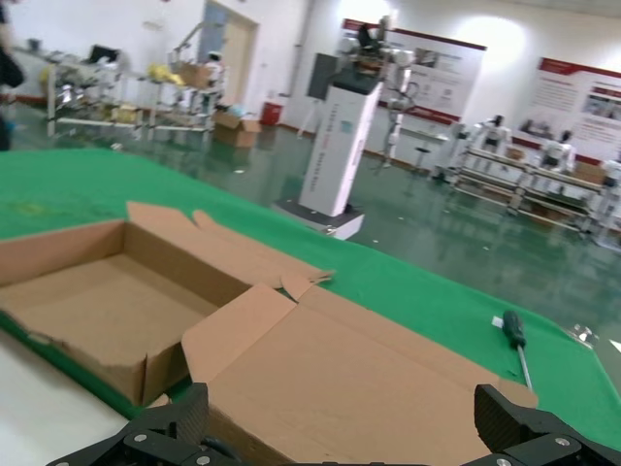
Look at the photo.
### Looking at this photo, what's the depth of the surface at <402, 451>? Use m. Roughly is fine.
0.31 m

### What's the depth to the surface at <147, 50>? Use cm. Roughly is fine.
515 cm

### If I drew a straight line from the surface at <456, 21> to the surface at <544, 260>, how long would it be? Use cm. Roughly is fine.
405 cm

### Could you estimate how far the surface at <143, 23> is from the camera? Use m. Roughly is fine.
4.99 m

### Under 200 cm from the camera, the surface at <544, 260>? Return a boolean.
false

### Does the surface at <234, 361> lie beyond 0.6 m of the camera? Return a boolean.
false

